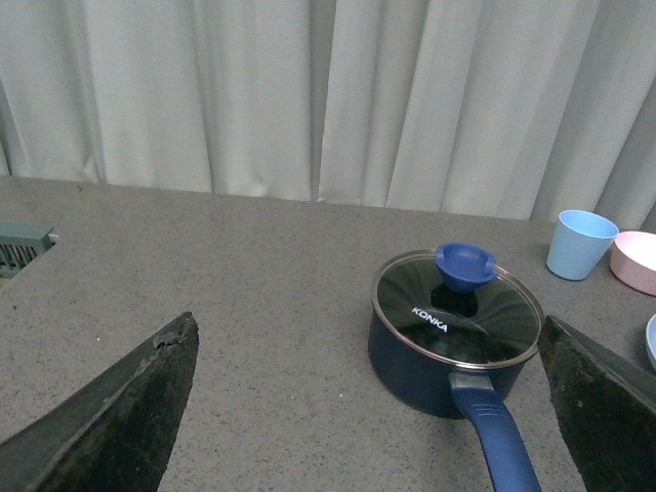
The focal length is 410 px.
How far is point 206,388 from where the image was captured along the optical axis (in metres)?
0.397

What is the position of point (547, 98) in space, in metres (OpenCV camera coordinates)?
(0.340, -0.237, 0.625)

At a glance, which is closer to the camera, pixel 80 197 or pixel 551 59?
pixel 551 59

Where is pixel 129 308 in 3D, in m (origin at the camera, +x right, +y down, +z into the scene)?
(-0.237, 0.066, 0.488)

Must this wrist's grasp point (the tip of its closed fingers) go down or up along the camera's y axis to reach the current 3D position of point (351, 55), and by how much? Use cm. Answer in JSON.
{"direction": "up", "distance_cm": 30.3}

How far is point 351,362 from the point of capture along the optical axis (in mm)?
439

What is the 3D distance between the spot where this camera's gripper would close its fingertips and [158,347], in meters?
0.049

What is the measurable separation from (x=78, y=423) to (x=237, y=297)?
17.98 inches

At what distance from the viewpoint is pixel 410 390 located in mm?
382

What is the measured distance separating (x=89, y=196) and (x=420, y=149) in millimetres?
575

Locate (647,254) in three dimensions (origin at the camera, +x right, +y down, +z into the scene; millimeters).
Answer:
(504, 3, 638)

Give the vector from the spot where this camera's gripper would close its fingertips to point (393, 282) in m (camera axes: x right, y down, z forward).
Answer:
(0.058, 0.012, 0.323)

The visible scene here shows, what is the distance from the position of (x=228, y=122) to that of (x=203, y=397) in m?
0.468

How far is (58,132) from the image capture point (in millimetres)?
703

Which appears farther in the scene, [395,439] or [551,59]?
[551,59]

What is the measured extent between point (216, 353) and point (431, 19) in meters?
0.515

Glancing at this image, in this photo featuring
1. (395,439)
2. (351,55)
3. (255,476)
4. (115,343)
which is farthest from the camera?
(351,55)

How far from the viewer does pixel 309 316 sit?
496 millimetres

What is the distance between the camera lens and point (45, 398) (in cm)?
37.9

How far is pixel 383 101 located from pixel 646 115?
419 millimetres

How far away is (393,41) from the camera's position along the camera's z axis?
60.3 centimetres

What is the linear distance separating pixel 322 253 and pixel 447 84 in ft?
1.029

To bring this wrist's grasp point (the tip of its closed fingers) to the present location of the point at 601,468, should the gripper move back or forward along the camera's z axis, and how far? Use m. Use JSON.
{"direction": "back", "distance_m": 0.022}

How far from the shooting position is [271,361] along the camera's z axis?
1.419 ft

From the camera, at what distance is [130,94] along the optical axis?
2.164ft

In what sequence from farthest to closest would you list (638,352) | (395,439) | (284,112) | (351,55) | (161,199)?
(161,199), (284,112), (351,55), (638,352), (395,439)

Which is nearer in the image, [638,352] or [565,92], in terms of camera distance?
[638,352]
